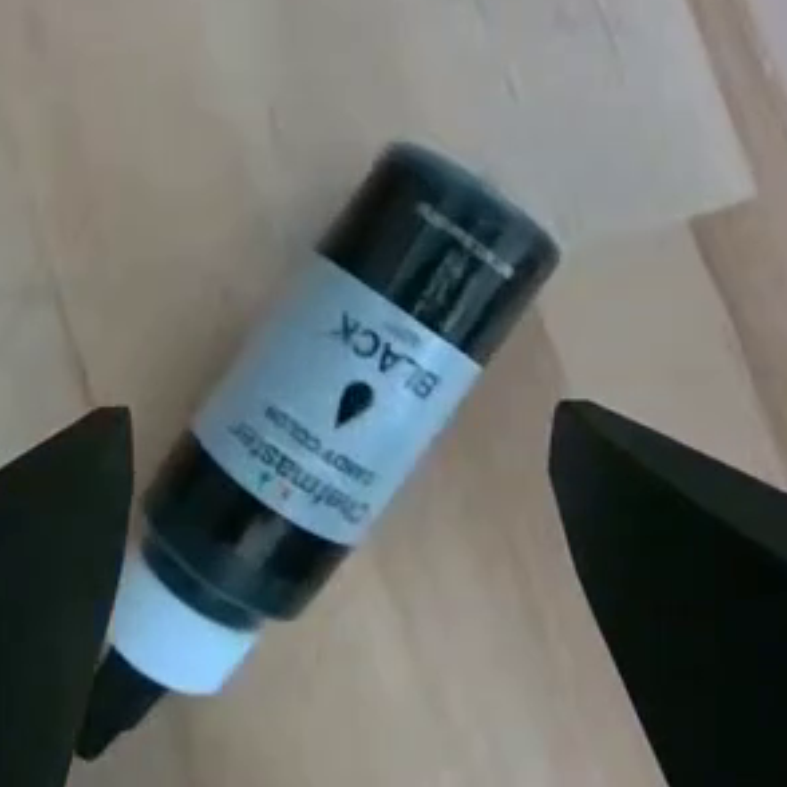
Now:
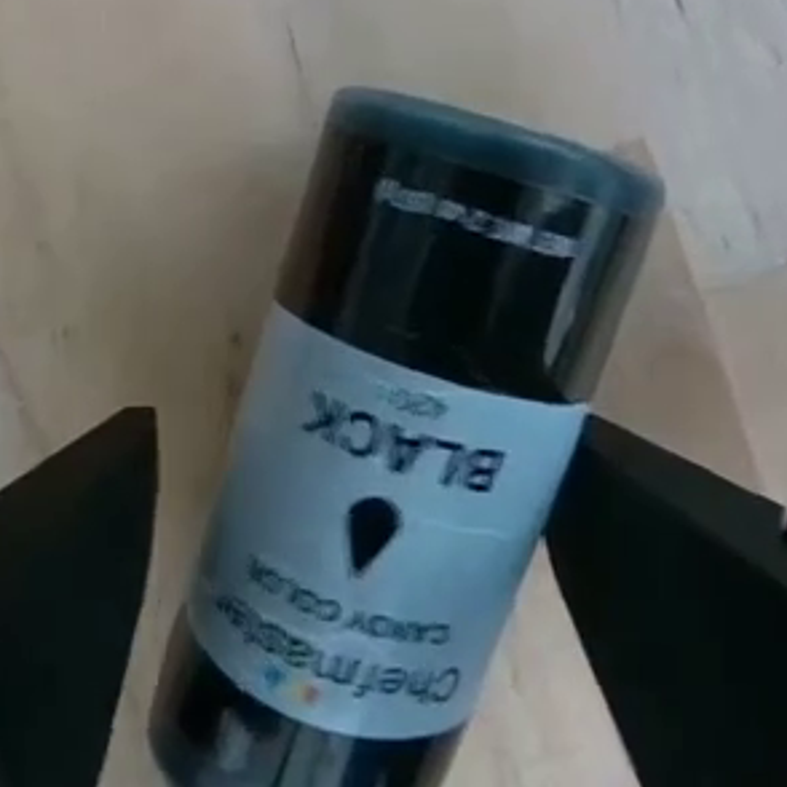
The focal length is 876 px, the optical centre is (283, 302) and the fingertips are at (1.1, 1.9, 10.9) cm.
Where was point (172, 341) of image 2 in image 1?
[181, 300]
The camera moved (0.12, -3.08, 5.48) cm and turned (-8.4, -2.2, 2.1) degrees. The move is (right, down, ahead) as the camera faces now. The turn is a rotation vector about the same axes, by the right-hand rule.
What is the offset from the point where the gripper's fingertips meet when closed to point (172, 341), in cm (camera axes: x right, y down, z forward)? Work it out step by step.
In image 1: (181, 300)
Lens distortion: small
Without the rotation = (181, 300) rotated by (8.4, 2.2, -2.1) degrees = (212, 174)
Disparity in y = 174 − 341 = -167 px
Pixels from centre = 174 − 302 = -128 px
Depth = (focal length × move down − pixels from centre × move ahead) / disparity = (876 × (-3.08) − (-128) × 5.48) / (-167) = (-2698.08 − (-701.44)) / (-167) = -1996.64 / (-167) = 12.0 cm
Right of the camera = (x − centre x) × depth / focal length = (172 − 283) × 12.0 / 876 = -1.5 cm
Down from the camera = (y − centre y) × depth / focal length = (341 − 302) × 12.0 / 876 = 0.5 cm
Offset = (right, down, depth) − fingertips = (-1.5, 0.5, 12.0) − (1.1, 1.9, 10.9) = (-2.6, -1.4, 1.1) cm
Is that point where the fingertips would close? maybe
